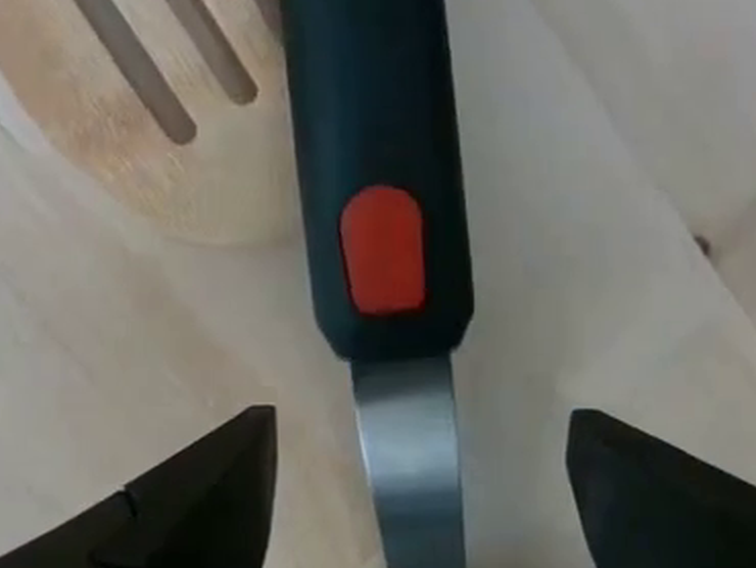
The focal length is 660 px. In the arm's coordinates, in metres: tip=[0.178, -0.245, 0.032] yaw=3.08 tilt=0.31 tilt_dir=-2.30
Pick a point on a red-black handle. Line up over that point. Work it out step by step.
Red-black handle: pixel (362, 5)
Going straight down, the gripper lands at: (412, 436)
Offset right in the image ≈ -0.010 m
Offset up in the image ≈ 0.070 m
Image right, in the arm's axes = (cos(yaw), sin(yaw)) = (cos(3.08), sin(3.08)) = (-0.998, 0.062)
Image up, in the arm's axes = (-sin(yaw), cos(yaw)) = (-0.062, -0.998)
Move = offset right * image right + offset up * image up = -0.010 * (-0.998, 0.062) + 0.070 * (-0.062, -0.998) = (0.006, -0.070) m
Target = tip + move = (0.178, -0.245) + (0.006, -0.070) = (0.184, -0.315) m
Length of the move = sqrt(0.006^2 + (-0.070)^2) = 0.070 m
Lined up already (within 0.02 m)? 0.070 >= 0.02, so no
